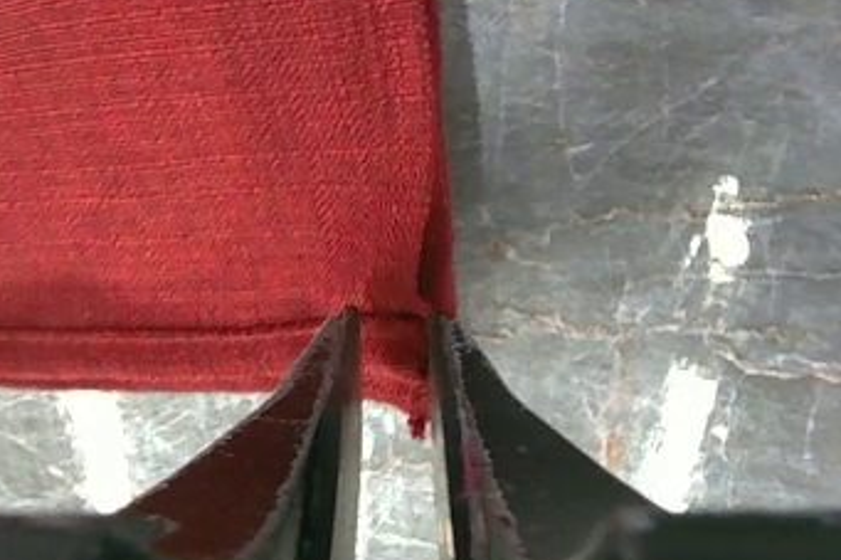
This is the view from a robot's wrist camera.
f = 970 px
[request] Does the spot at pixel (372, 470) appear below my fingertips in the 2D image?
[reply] yes
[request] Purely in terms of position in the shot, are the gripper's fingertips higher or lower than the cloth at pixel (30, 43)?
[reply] lower
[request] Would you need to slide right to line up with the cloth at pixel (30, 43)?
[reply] no
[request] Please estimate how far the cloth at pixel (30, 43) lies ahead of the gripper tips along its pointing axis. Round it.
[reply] 4 centimetres
